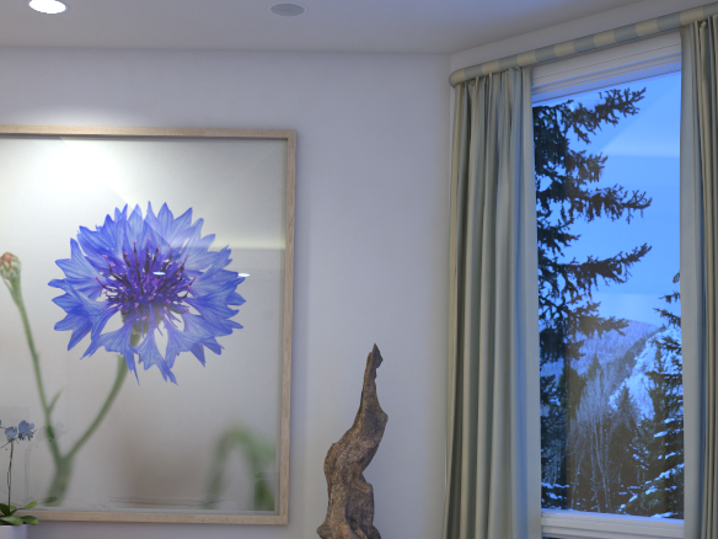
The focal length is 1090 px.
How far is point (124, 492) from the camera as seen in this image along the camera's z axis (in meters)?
3.94

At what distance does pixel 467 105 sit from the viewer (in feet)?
13.2

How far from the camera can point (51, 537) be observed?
154 inches

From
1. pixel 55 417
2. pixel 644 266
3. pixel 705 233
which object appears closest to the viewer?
pixel 705 233

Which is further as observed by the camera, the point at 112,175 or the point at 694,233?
the point at 112,175

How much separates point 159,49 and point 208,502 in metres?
1.71

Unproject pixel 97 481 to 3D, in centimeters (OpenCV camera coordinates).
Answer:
(-96, 78, 394)

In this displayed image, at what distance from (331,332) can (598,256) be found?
3.30 ft

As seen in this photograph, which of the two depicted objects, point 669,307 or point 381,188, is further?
point 381,188

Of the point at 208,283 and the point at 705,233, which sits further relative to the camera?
the point at 208,283

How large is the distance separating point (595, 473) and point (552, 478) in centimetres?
17

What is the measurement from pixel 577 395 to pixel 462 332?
0.49 metres

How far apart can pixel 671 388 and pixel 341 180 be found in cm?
143

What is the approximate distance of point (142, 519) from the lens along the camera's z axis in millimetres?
3903

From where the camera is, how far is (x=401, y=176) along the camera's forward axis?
412cm

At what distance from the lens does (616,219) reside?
3.70 meters

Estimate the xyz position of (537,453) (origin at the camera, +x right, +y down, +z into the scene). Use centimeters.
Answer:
(61, 63, 370)

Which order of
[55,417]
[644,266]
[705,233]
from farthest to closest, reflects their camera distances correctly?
[55,417] → [644,266] → [705,233]

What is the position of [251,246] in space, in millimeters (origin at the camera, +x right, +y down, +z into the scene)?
(-401, -83, 4069)

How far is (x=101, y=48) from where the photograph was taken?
13.7 ft

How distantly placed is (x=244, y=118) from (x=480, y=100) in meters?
0.88

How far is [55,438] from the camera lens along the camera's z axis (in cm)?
396

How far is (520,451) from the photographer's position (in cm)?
368
